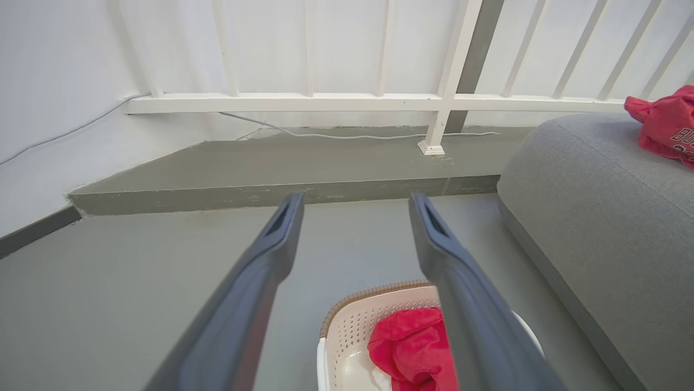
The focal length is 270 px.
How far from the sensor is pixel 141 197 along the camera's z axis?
669mm

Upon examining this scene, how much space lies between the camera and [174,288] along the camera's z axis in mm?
546

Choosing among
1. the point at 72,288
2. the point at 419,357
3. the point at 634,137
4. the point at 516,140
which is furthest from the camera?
the point at 516,140

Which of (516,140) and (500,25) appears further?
(516,140)

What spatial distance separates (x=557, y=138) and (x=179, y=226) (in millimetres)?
892

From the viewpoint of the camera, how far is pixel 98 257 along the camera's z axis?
588 millimetres

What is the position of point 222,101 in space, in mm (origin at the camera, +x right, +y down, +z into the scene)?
(-320, -221, 677)

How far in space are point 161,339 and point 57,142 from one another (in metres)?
0.508

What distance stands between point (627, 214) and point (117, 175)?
1.103m

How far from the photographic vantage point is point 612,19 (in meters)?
0.839

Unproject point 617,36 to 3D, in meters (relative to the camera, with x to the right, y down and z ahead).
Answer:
(0.948, -0.525, 0.862)

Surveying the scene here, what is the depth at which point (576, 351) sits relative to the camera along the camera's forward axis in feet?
1.592

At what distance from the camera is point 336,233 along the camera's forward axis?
684 millimetres

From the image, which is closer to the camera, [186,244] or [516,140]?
[186,244]

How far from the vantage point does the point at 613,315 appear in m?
0.398

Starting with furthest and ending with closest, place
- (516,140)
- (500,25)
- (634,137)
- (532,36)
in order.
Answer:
1. (516,140)
2. (500,25)
3. (532,36)
4. (634,137)

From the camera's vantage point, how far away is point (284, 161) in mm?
796

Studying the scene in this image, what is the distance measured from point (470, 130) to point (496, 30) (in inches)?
13.59

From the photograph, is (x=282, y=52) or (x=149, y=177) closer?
(x=149, y=177)

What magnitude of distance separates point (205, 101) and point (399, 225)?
60.2 cm

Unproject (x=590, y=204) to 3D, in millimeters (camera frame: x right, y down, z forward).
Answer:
(419, 30, 438)

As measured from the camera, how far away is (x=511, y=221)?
63.7cm

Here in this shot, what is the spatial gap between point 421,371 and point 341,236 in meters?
0.357
